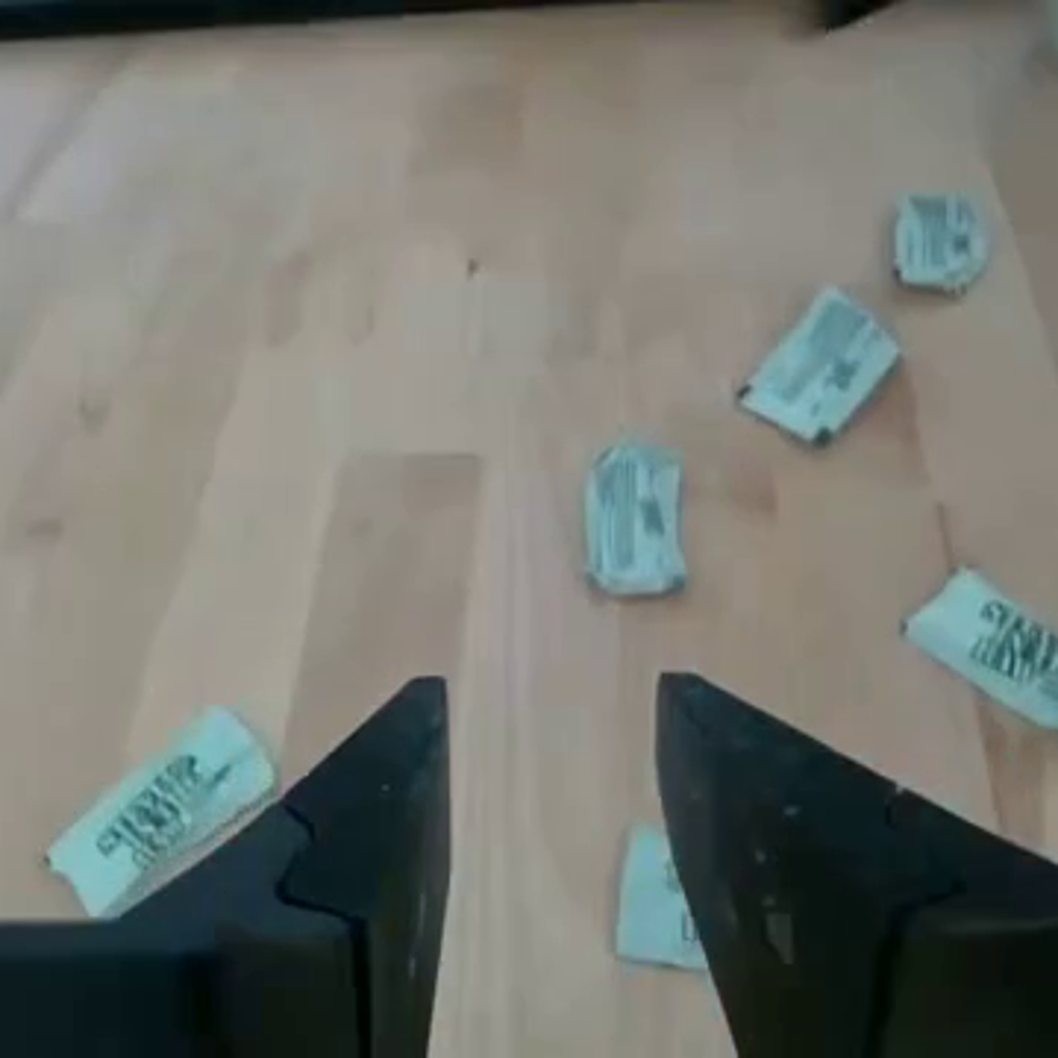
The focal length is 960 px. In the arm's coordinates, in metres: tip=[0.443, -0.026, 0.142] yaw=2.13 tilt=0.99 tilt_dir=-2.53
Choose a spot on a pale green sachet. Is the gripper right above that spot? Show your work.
Pale green sachet: pixel (186, 794)
Where the gripper would land: (555, 981)
Offset right in the image ≈ -0.098 m
Offset up in the image ≈ 0.049 m
Image right, in the arm's axes = (cos(yaw), sin(yaw)) = (cos(2.13), sin(2.13)) = (-0.531, 0.848)
Image up, in the arm's axes = (-sin(yaw), cos(yaw)) = (-0.848, -0.531)
Move = offset right * image right + offset up * image up = -0.098 * (-0.531, 0.848) + 0.049 * (-0.848, -0.531) = (0.010, -0.109) m
Target = tip + move = (0.443, -0.026) + (0.010, -0.109) = (0.453, -0.135) m
Distance to move = sqrt(0.010^2 + (-0.109)^2) = 0.109 m
Lined up (within 0.02 m)? 0.109 >= 0.02, so no
